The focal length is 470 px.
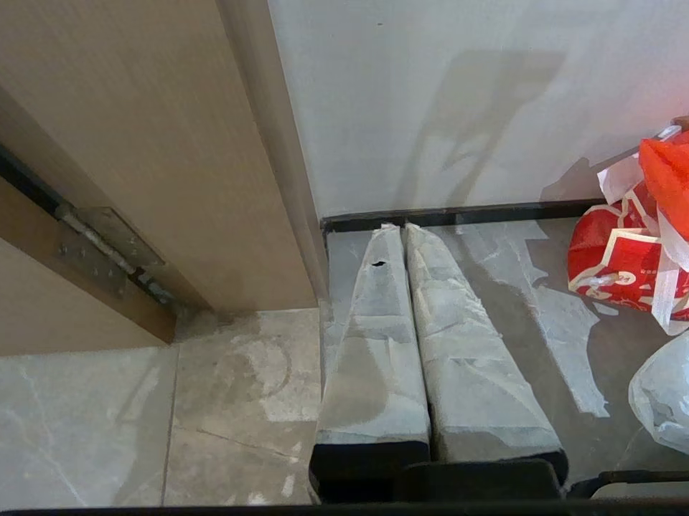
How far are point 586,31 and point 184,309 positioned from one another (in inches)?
28.00

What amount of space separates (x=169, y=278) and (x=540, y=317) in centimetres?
60.5

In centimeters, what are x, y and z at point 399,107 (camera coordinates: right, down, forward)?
(7.2, -19.6, 61.3)

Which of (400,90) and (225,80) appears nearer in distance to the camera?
(225,80)

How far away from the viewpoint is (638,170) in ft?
2.135

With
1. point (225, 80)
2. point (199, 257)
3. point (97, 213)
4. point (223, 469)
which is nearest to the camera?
point (225, 80)

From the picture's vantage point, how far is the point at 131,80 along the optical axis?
35.2 centimetres

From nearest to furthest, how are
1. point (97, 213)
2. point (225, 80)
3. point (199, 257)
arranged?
point (225, 80) < point (97, 213) < point (199, 257)

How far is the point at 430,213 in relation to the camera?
0.857m

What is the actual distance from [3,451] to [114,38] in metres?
0.744

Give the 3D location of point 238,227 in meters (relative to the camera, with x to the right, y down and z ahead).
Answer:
(-0.124, -0.035, 0.555)

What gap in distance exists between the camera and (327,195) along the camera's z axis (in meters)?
0.793

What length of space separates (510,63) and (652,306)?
1.280 ft

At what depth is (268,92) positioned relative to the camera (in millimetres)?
386

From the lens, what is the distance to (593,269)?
0.680m

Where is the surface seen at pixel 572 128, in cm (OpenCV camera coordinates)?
(32.6, -18.5, 66.0)

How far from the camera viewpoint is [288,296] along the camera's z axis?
0.761m

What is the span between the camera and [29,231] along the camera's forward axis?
480 millimetres

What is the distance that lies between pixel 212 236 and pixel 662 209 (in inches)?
22.10

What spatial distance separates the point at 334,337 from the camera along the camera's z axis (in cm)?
80.3

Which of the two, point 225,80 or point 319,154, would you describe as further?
point 319,154

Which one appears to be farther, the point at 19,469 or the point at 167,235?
the point at 19,469

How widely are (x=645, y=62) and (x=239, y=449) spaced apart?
76.7cm
